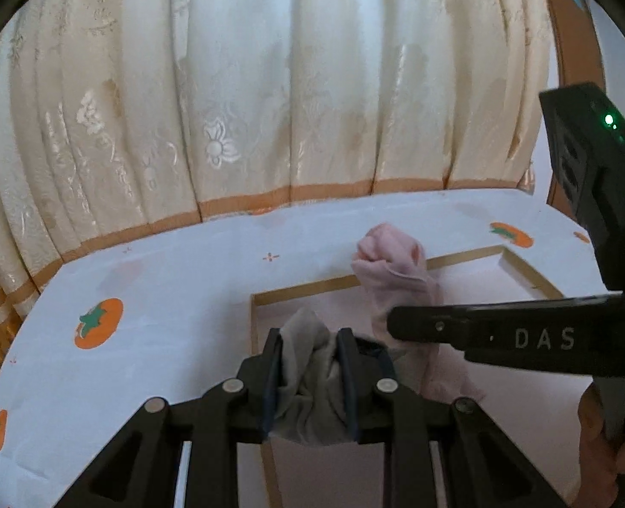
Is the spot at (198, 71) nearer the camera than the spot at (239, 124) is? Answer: yes
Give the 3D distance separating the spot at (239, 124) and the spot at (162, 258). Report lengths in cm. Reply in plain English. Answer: roughly 23.0 cm
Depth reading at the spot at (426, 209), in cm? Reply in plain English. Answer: About 42.9 cm.
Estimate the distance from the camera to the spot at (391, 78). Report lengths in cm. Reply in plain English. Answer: Around 36.2 cm.
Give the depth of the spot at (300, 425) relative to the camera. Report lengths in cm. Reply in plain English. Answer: Roughly 8.6 cm from the viewpoint.
